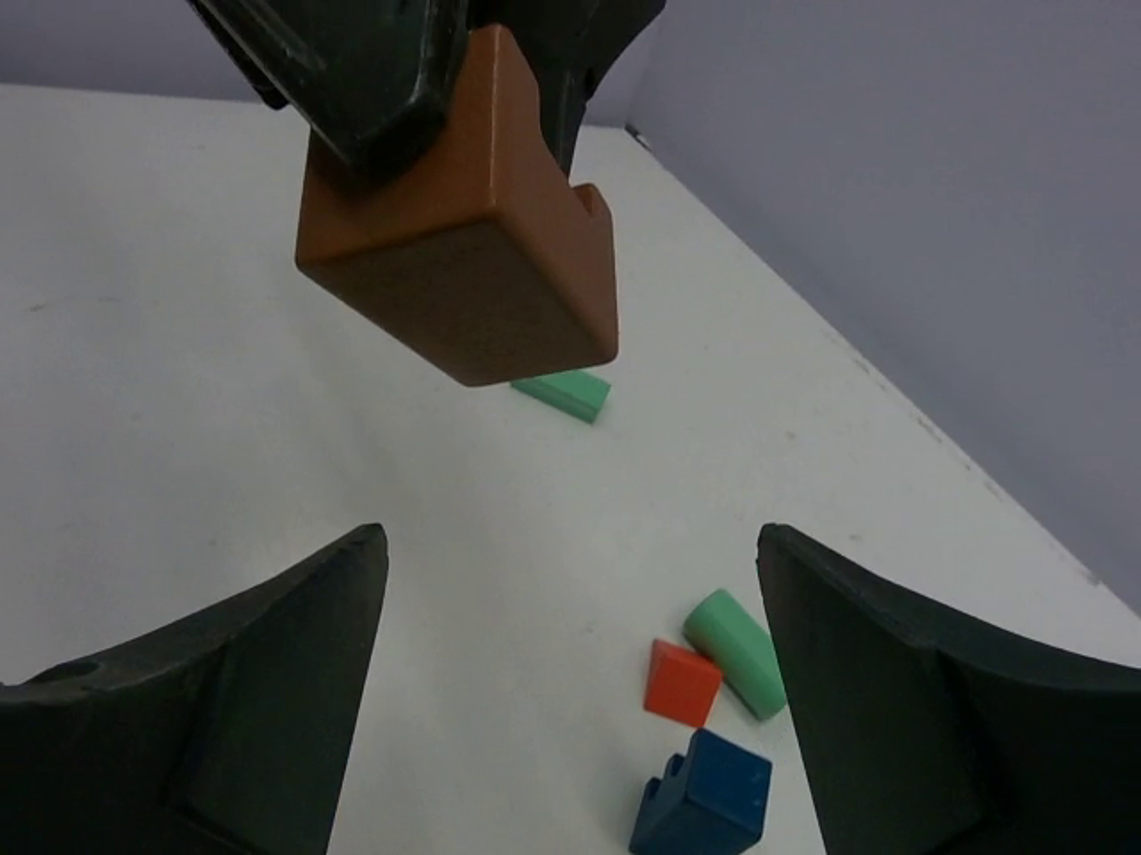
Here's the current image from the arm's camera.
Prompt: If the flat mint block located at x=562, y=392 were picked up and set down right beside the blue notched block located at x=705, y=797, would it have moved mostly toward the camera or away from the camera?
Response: toward the camera

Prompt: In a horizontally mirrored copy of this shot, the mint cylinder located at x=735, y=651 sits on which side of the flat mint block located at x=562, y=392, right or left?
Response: left

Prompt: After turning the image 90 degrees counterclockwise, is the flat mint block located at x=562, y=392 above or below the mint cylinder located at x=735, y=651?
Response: below

